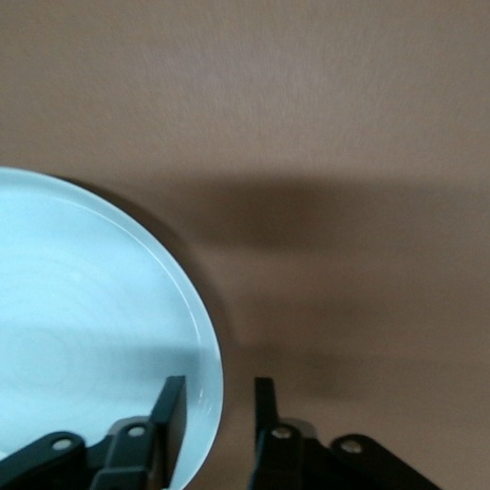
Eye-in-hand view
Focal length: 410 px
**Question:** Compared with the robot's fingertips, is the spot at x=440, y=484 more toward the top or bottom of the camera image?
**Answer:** Bottom

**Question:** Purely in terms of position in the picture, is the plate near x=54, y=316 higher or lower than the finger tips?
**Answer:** Higher

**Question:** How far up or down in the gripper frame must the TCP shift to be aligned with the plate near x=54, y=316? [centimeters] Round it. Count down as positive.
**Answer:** -3

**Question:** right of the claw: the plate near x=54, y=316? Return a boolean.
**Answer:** False

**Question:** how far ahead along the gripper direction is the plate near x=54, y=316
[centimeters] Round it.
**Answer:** 3

